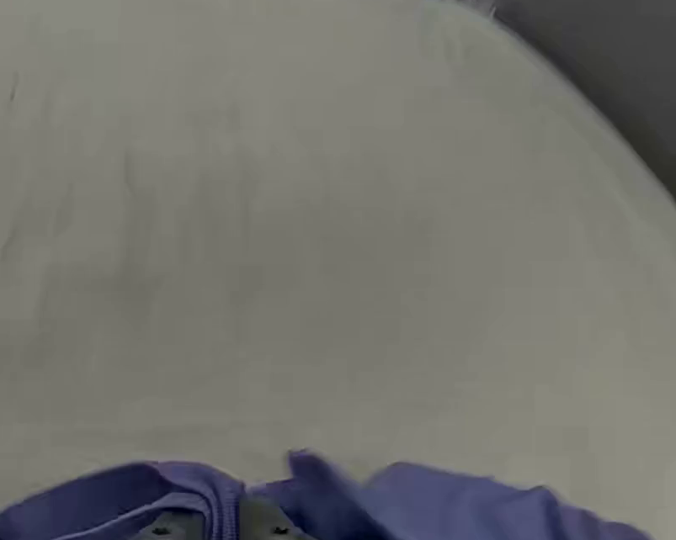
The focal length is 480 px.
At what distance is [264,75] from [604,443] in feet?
1.629

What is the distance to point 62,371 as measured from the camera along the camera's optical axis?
0.732 feet

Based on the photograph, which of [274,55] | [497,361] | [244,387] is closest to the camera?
[244,387]

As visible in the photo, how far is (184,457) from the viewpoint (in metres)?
0.225

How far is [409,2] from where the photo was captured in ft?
3.276

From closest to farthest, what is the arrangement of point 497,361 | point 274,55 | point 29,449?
point 29,449 → point 497,361 → point 274,55

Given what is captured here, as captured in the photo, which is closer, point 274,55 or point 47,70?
point 47,70

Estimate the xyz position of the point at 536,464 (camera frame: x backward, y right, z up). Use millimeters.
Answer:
(-321, 152, -137)

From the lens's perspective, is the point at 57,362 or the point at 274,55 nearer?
the point at 57,362

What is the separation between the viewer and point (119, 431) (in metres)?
0.218

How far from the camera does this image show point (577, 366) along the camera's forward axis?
40.9 cm

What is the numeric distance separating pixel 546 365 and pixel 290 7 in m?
0.632

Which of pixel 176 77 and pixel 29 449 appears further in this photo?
pixel 176 77

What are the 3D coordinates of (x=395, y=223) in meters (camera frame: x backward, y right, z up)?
(-0.418, 0.050, 0.040)

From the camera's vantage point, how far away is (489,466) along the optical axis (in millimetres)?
303

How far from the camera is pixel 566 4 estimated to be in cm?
104.3

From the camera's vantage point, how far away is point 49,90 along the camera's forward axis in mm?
365

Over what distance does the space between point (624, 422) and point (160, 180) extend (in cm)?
45.9

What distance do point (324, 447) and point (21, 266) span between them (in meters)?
0.216

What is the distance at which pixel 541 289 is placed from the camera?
0.452 m

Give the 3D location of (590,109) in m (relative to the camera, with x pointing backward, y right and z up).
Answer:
(-0.996, 0.597, 0.361)

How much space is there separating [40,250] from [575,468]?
42.0cm

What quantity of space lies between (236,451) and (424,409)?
0.428ft
